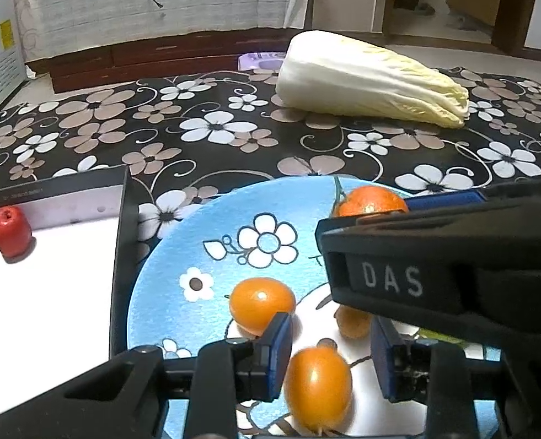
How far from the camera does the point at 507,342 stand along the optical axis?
0.181 ft

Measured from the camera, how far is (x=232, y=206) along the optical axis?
0.873 feet

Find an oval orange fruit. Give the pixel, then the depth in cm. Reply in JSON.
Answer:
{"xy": [317, 390], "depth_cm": 15.8}

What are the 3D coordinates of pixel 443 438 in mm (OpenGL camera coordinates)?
(28, -37, -58)

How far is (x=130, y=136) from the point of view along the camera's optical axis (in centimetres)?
40.5

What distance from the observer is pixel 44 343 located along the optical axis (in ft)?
0.710

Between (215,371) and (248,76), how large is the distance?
0.485m

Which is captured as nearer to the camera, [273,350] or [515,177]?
[273,350]

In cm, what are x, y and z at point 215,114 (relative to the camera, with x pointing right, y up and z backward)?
(-6.1, 11.3, -43.3)

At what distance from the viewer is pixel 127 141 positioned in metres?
0.397

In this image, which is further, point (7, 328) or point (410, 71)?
point (410, 71)

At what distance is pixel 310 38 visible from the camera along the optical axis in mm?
389

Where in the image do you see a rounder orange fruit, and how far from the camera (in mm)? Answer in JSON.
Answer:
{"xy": [261, 303], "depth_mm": 202}

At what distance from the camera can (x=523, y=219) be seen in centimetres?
5.5

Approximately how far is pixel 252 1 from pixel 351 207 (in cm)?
164.1

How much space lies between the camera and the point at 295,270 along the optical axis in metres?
0.255

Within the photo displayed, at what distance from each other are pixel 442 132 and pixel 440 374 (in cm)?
37.6

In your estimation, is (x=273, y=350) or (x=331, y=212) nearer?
(x=273, y=350)
